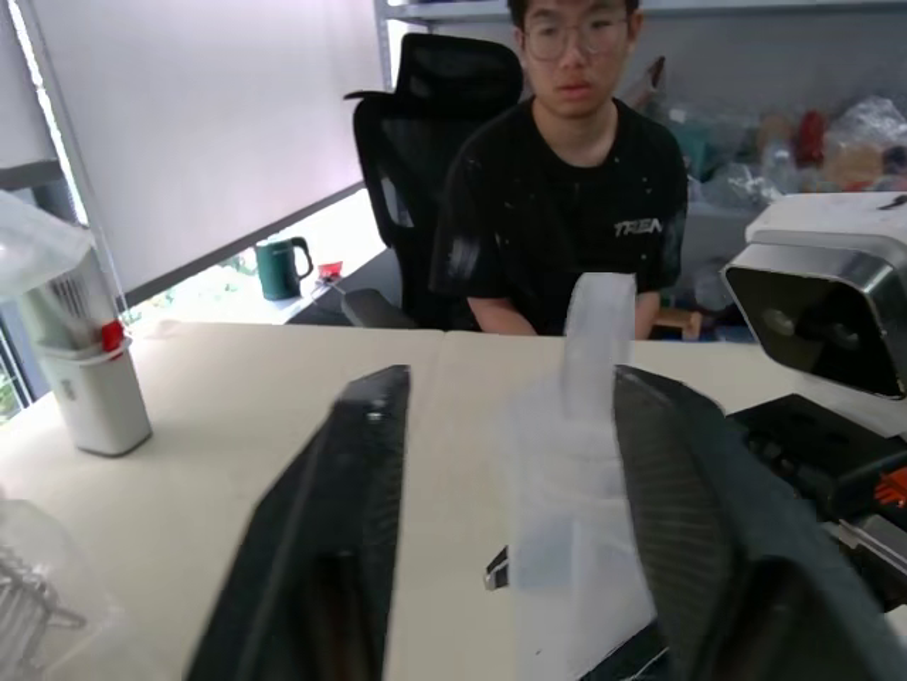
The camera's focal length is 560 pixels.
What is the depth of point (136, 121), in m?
0.962
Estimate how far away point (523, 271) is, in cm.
94.3
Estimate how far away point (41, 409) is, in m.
0.537
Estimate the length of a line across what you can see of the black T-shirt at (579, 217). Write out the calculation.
True size ≈ 43.5 cm
Edges: (443, 203), (681, 228)
Apparent size = √((681 − 443)² + (228 − 203)²) = 239 px
